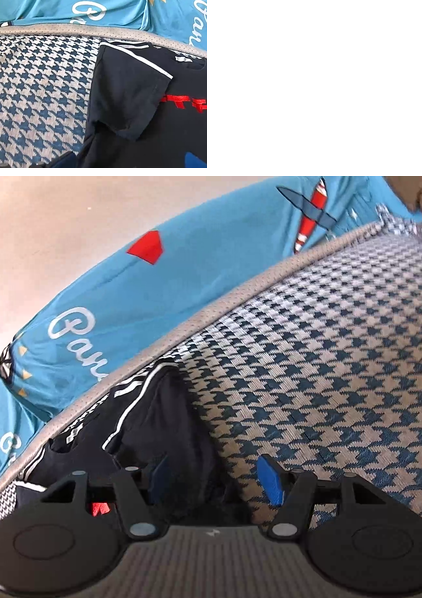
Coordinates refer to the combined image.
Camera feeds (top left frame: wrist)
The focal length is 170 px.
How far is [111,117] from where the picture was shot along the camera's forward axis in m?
0.20

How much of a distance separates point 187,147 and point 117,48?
202mm

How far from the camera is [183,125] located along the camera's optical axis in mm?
225

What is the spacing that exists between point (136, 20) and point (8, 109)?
1.080 feet

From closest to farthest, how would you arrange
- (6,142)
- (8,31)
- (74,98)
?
(6,142), (74,98), (8,31)

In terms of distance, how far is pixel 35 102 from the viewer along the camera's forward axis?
22.3cm

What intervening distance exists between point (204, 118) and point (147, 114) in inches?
4.43

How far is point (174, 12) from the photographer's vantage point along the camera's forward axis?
1.202 feet

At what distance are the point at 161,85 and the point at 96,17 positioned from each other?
22.4 cm

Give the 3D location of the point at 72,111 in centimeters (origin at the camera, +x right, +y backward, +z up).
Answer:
(-4.3, -22.4, -3.6)

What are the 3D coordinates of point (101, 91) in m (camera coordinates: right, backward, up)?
(-0.002, -0.228, -0.010)

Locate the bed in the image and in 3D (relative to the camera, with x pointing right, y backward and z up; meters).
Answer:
[14,98], at (-0.132, -0.223, -0.016)

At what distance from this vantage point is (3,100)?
0.22 m

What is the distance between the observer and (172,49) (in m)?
0.39

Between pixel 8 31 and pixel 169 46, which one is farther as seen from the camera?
pixel 169 46

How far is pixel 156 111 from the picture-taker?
0.776 ft

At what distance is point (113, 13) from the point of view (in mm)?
370

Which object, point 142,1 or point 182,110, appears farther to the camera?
point 142,1
